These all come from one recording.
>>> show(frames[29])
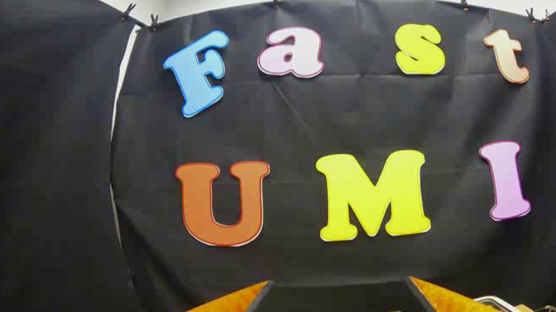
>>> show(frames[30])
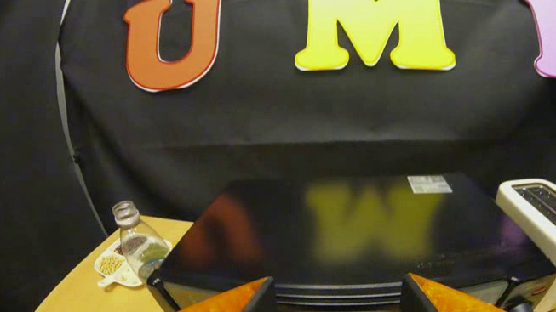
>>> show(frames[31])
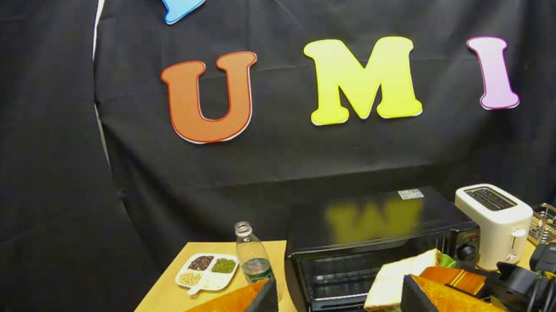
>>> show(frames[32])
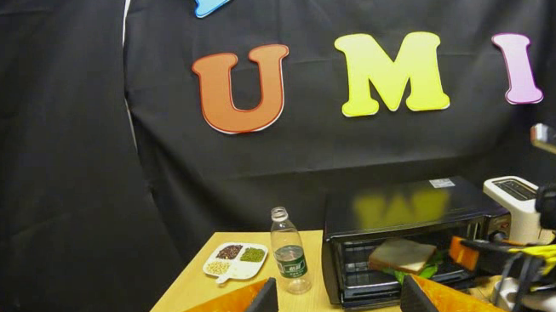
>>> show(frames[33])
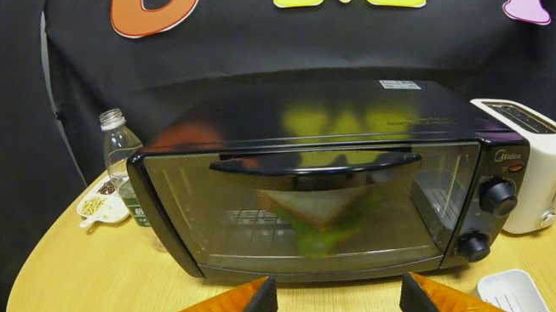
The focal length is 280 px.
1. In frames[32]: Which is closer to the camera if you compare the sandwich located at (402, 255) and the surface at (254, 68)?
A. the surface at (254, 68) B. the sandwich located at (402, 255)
B.
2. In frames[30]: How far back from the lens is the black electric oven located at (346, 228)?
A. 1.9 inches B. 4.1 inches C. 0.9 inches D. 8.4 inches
D.
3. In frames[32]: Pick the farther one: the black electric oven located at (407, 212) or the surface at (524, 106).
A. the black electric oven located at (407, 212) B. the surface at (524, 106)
B.
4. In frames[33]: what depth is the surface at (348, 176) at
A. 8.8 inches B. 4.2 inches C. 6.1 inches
C.
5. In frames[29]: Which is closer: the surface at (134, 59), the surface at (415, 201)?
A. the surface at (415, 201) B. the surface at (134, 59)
A.
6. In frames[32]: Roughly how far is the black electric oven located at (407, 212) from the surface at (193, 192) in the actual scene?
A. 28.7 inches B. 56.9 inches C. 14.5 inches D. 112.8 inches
A.
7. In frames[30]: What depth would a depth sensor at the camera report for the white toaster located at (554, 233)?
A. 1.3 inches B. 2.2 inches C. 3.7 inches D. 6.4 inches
D.
